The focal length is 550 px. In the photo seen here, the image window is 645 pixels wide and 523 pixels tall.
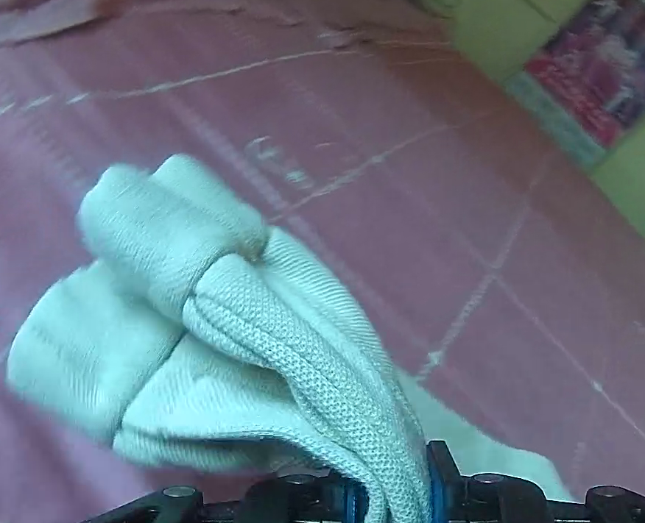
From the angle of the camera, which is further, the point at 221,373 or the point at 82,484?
the point at 82,484

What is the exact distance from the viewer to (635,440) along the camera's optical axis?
398mm

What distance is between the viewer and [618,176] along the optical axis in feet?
5.153

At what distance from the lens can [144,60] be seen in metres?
0.381

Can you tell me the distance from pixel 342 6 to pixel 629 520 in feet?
2.459

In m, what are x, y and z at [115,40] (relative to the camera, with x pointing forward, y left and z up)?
(0.379, 0.162, 0.171)

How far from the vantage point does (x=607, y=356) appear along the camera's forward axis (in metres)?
0.472

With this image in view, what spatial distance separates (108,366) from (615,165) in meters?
1.780

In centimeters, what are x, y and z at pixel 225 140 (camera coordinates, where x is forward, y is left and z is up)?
(36.8, 6.7, 8.3)

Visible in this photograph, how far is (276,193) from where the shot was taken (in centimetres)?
35.5

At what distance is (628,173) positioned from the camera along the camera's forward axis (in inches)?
61.15

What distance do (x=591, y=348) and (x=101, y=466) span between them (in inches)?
17.19

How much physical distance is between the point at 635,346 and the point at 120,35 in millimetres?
599

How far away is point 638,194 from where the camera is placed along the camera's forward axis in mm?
1560

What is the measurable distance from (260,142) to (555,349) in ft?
0.935

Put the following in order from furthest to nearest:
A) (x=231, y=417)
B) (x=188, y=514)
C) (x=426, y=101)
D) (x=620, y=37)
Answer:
1. (x=620, y=37)
2. (x=426, y=101)
3. (x=231, y=417)
4. (x=188, y=514)

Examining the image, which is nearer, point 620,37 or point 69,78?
point 69,78

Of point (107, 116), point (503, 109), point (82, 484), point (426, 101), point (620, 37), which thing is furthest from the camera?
point (620, 37)

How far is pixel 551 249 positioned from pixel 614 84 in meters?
1.250

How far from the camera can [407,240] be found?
405 millimetres

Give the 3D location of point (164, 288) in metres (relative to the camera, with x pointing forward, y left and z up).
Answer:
(0.111, 0.033, -0.005)

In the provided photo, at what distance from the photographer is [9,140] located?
0.832 ft
